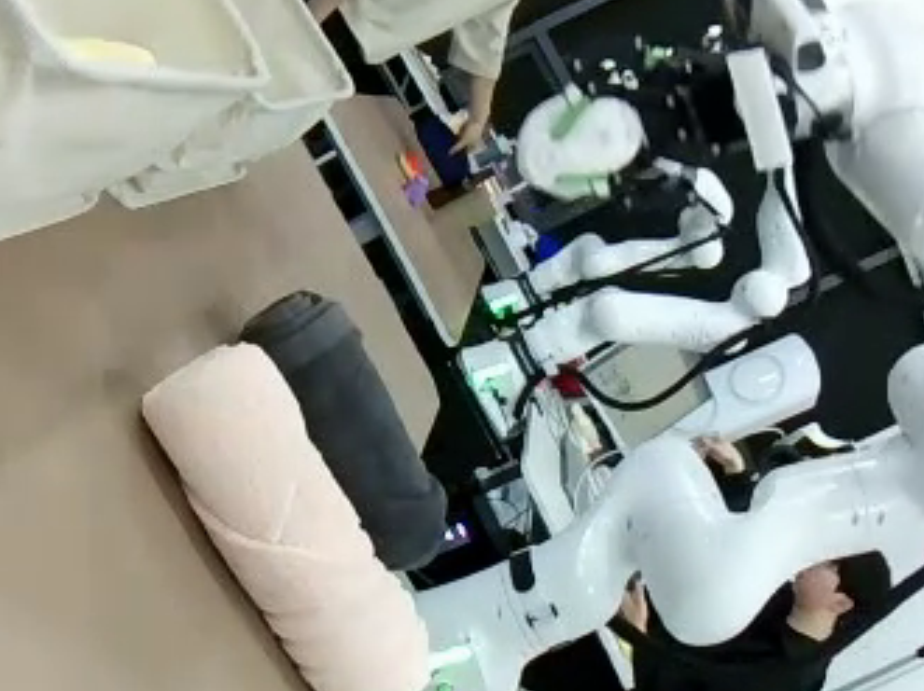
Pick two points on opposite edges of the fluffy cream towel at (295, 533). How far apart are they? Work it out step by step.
Real size ≈ 7.3 cm
Edge pixels: (233, 570), (348, 502)
Size in the image = √((348 - 233)² + (570 - 502)²) = 134 px
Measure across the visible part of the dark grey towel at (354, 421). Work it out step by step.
Real size ≈ 20.6 cm
Edge pixels: (280, 300), (435, 552)
Size in the image = √((435 - 280)² + (552 - 300)²) = 296 px
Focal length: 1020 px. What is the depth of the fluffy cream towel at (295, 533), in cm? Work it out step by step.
Distance = focal length × real size / size in the image = 1020 × 7.3 / 134 = 55.6 cm
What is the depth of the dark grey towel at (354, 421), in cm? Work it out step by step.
Distance = focal length × real size / size in the image = 1020 × 20.6 / 296 = 71.0 cm
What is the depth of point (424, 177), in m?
2.546
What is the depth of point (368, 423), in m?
0.678
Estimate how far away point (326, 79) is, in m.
0.794
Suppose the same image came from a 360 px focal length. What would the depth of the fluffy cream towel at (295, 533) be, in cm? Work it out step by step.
Distance = focal length × real size / size in the image = 360 × 7.3 / 134 = 19.6 cm
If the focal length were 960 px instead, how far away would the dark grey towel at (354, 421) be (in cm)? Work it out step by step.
Distance = focal length × real size / size in the image = 960 × 20.6 / 296 = 66.8 cm
